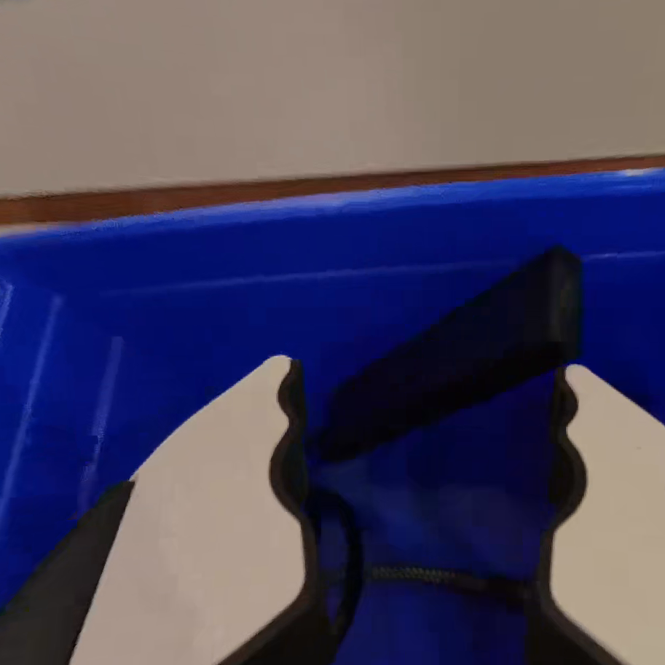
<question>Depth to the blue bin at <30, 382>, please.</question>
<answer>19.6cm</answer>
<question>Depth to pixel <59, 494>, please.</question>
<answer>19.7cm</answer>
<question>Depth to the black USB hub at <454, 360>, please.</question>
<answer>15.9cm</answer>
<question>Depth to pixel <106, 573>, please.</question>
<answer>7.8cm</answer>
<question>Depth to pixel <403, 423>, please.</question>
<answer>18.0cm</answer>
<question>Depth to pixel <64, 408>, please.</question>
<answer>20.4cm</answer>
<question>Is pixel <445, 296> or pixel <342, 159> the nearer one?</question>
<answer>Pixel <445, 296></answer>
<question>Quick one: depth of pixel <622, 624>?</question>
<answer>6.2cm</answer>
